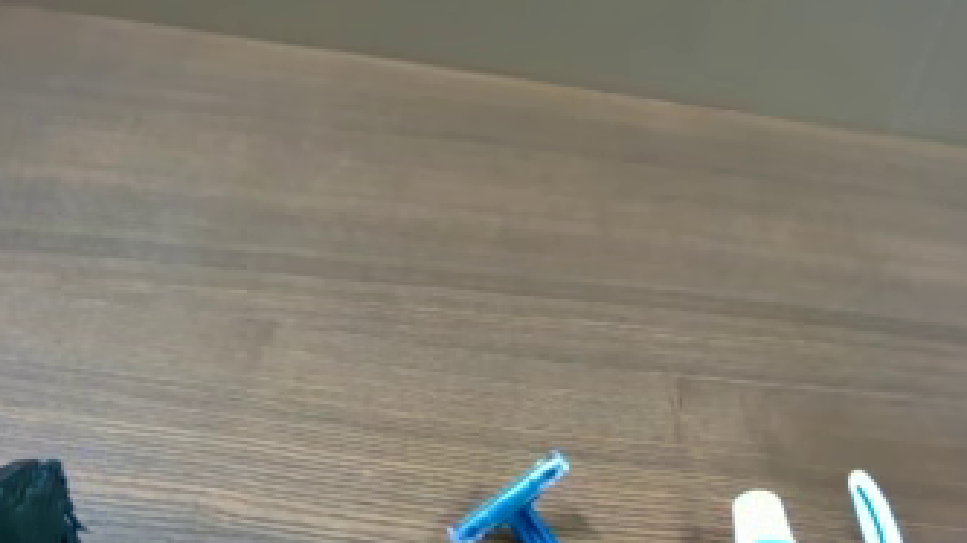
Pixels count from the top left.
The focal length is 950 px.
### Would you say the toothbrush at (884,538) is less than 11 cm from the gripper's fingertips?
No.

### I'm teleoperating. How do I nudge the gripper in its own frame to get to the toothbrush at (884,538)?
Right: 11.8 cm, down: 17.3 cm and forward: 15.6 cm.

